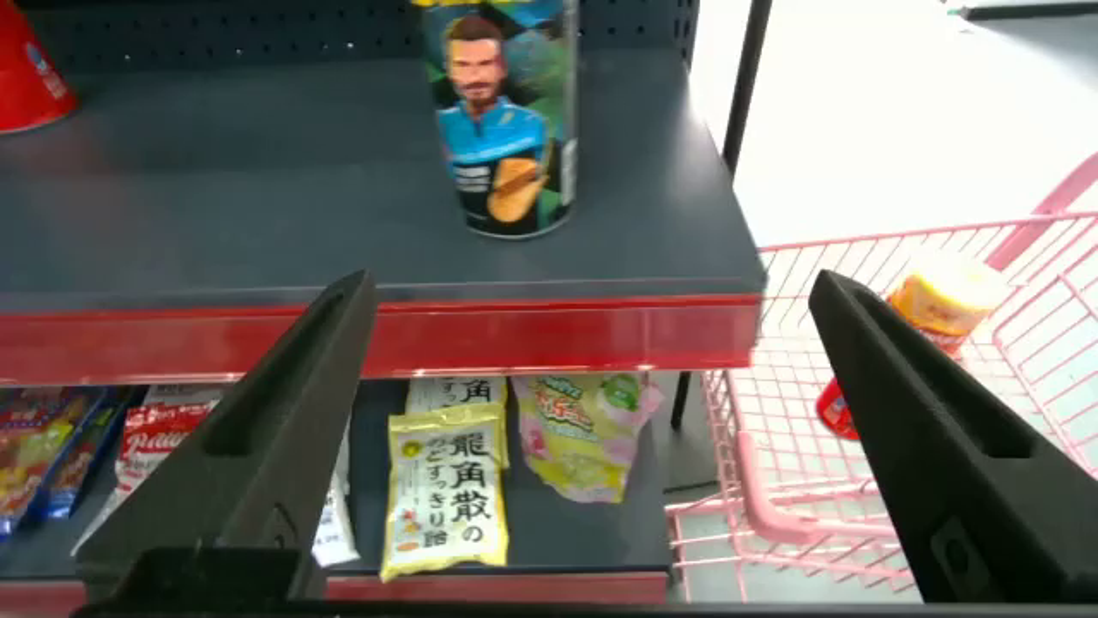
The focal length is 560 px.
1. how wide is the snack bag at (443, 521), more than 20 centimetres?
no
2. What's the z-distance of the red can at (36, 95) from the camera? Use centimeters. Answer in a sentence.
The photo places the red can at (36, 95) at a depth of 38.3 centimetres.
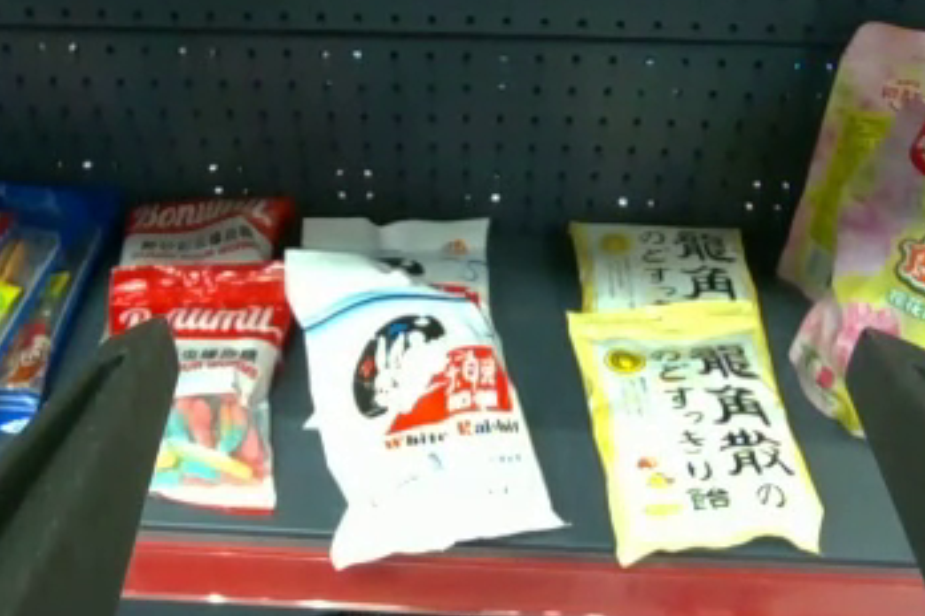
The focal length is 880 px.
3. What's the z-distance of the snack bag at (415, 399) from the camera? Use centimeters. Answer in a sentence.
The photo places the snack bag at (415, 399) at a depth of 48.3 centimetres.
